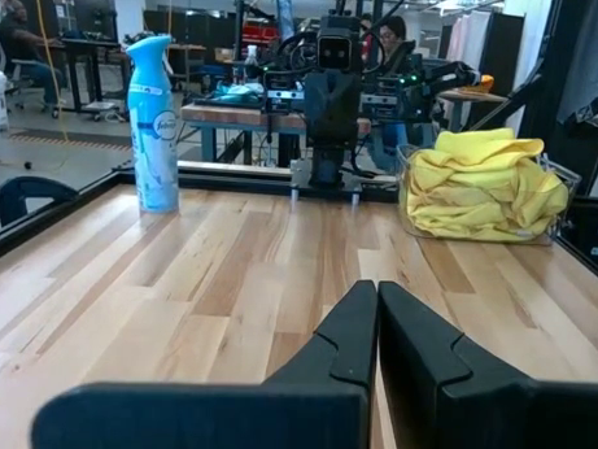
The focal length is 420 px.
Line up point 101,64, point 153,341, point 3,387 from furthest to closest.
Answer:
point 101,64 > point 153,341 > point 3,387

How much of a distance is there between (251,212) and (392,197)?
26.0 cm

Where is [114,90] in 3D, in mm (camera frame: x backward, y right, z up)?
(-4834, -2006, 1475)

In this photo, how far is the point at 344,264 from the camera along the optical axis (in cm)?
52.5

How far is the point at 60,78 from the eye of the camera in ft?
15.086

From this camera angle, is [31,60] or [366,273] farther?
[31,60]

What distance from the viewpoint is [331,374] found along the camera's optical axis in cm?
6.1

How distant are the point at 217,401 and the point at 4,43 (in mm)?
5128

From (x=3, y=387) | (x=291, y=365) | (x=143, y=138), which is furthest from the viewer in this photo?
(x=143, y=138)

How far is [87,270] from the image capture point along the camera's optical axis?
1.589 feet

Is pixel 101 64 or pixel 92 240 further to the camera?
pixel 101 64

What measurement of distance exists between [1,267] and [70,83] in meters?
4.789

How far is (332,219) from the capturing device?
0.664 m

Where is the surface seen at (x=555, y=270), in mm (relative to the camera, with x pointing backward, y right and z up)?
(-525, 342, -61)

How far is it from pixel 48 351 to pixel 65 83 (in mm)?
5081

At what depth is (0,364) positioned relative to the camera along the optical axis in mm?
345

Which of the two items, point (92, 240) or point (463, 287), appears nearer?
point (463, 287)

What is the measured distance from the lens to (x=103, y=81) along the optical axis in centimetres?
478.0

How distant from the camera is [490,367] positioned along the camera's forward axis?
6.1 cm

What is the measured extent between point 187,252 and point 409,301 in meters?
0.475

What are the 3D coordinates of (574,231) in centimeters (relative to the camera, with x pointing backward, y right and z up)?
(-74.0, 51.8, -1.3)

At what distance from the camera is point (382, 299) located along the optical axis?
0.303ft

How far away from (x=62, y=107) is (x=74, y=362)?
5173 mm
